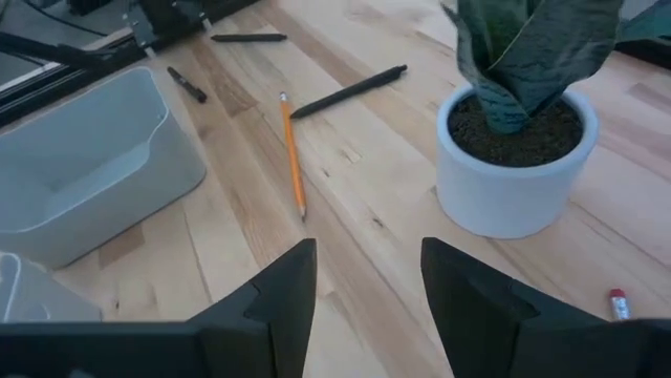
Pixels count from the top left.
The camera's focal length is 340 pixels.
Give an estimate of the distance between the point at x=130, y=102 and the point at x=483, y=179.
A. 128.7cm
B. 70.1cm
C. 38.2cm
C
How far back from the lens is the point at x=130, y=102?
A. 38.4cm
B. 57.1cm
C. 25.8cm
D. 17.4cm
A
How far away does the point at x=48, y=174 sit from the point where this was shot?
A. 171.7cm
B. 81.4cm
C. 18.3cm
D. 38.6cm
D
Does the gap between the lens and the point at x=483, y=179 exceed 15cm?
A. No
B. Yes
B
